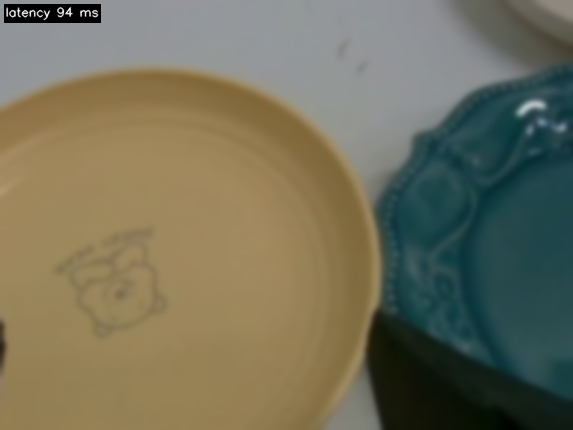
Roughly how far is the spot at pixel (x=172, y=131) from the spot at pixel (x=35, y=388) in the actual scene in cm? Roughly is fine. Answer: Approx. 13 centimeters
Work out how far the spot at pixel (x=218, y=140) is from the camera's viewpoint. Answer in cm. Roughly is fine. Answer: Approx. 28 centimeters
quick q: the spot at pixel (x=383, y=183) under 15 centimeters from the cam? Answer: No
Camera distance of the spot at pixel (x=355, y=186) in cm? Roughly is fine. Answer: Approx. 24 centimeters
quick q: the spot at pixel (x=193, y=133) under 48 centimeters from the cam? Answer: Yes
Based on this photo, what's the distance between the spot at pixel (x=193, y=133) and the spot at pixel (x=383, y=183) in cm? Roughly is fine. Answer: Approx. 9 centimeters
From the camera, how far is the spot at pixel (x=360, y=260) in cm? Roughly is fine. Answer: Approx. 23 centimeters
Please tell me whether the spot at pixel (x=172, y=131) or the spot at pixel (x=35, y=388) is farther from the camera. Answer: The spot at pixel (x=172, y=131)
